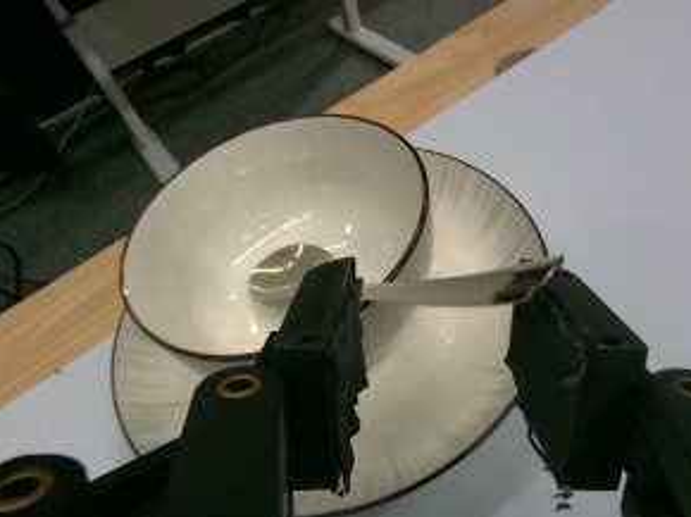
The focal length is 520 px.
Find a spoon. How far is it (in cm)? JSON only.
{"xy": [289, 263], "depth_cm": 22.4}
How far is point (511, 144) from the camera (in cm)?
29.2
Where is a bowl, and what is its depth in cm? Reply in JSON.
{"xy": [315, 179], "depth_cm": 22.4}
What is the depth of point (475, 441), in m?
0.161
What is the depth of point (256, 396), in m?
0.071
